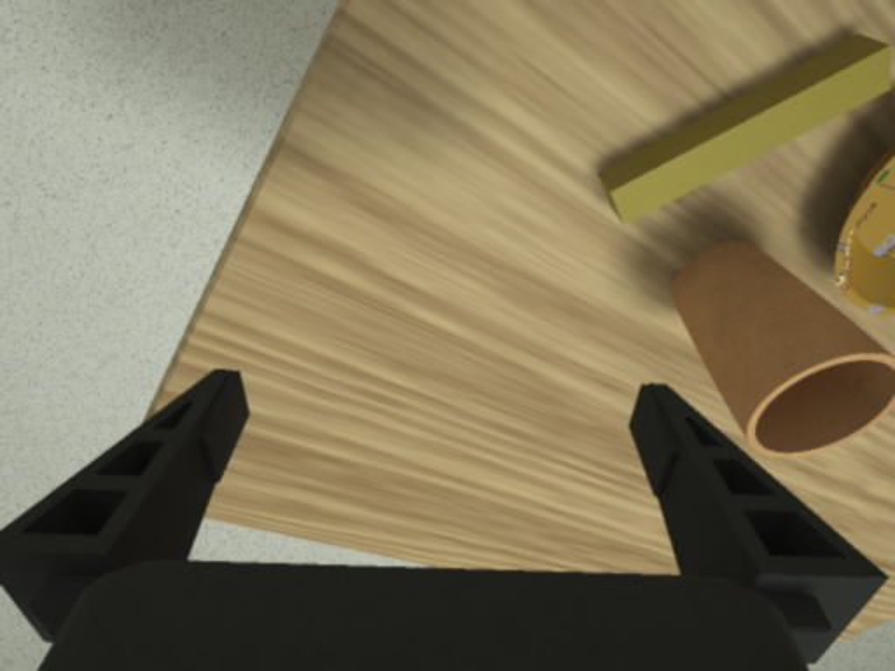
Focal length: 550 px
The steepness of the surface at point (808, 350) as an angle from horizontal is 88°.
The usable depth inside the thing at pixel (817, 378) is 79 mm.
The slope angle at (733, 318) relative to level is 86°.
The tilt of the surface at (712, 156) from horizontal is 0°.
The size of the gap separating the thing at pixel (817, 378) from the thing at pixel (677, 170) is 44 mm.
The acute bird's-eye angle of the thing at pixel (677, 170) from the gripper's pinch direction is 31°.
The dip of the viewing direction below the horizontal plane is 49°.
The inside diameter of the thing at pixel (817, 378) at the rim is 51 mm.
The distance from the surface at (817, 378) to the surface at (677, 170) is 109 mm.
